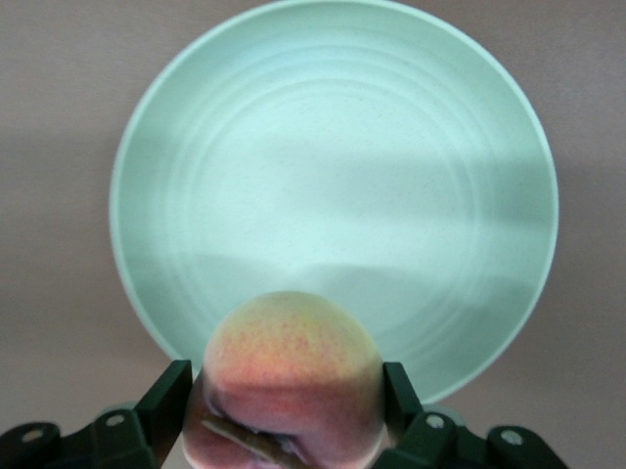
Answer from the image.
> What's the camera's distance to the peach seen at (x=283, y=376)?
12.2 cm, roughly.
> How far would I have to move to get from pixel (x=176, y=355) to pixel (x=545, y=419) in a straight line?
About 23.9 cm apart.
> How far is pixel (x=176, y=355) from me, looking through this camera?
21.6 cm or so.
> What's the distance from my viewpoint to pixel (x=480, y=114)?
About 18.2 cm.
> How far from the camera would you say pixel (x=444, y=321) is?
Looks like 22.2 cm.
